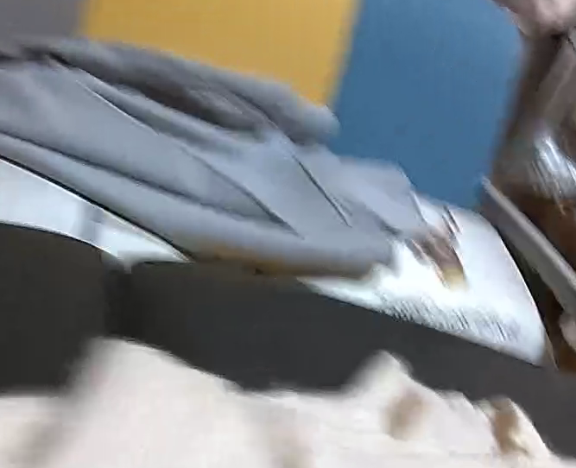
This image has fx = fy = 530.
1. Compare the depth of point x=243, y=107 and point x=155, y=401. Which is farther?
point x=243, y=107
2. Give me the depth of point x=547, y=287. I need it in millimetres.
857
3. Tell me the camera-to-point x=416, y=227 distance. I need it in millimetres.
735
